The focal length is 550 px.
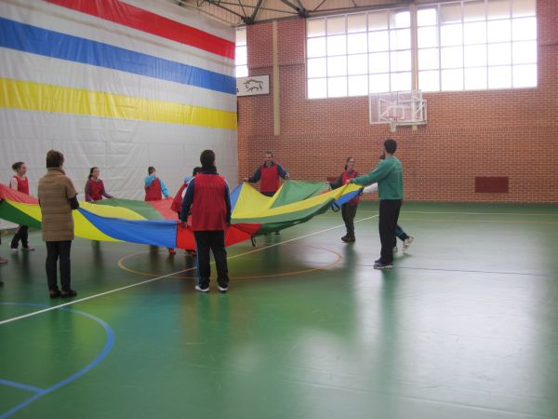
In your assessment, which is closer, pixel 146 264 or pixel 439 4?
pixel 146 264

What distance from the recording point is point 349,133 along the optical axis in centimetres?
1791

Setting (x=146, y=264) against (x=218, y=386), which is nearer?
(x=218, y=386)

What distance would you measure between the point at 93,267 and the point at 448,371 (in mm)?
5354

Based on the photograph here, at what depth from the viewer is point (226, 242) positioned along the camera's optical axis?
6.81 m

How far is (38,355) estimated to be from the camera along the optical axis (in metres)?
3.98

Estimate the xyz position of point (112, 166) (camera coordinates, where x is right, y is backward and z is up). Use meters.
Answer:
(-3.99, -13.26, 1.04)

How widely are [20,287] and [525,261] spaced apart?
6280 millimetres

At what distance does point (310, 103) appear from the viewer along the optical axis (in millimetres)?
18406

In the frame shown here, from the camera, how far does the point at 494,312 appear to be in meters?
4.88

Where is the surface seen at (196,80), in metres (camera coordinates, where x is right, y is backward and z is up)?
(-2.42, -16.23, 3.79)

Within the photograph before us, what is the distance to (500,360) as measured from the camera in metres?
3.69

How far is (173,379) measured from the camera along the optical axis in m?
3.49

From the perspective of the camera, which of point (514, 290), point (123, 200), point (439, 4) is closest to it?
point (514, 290)

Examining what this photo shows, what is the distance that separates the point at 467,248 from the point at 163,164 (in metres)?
9.06

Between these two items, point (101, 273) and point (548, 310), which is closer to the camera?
point (548, 310)

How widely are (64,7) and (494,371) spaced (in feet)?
38.6

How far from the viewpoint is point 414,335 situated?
14.0 feet

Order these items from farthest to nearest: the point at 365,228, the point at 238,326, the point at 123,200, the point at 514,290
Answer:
the point at 365,228, the point at 123,200, the point at 514,290, the point at 238,326

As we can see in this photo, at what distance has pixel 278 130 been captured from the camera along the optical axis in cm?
1891

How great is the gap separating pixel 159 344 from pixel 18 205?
151 inches

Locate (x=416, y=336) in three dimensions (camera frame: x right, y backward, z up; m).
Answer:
(1.06, -4.25, -0.98)

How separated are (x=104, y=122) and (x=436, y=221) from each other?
798 cm
